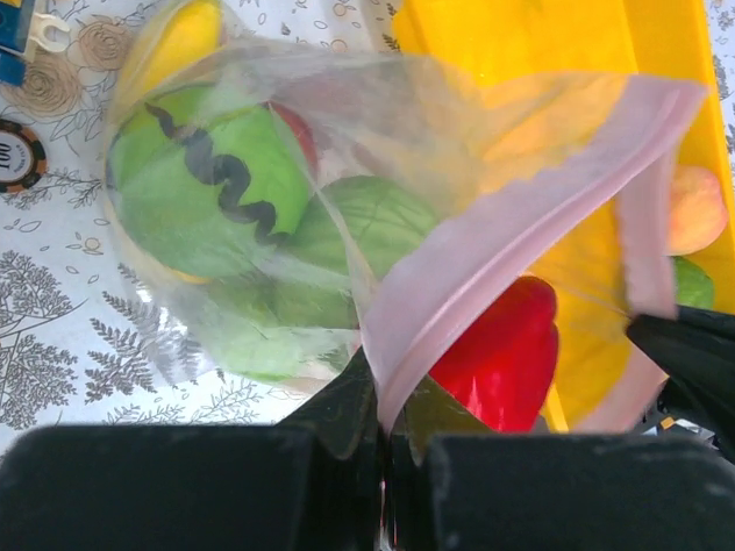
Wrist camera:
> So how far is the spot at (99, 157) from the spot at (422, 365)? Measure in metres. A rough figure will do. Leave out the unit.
0.28
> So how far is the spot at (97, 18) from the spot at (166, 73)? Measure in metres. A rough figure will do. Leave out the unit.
0.05
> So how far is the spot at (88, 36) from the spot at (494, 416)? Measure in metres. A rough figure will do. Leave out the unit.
0.30
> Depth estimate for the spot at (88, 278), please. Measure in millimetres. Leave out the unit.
310
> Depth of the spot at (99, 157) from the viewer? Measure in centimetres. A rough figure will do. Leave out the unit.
30
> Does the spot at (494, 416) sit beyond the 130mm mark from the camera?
Yep.
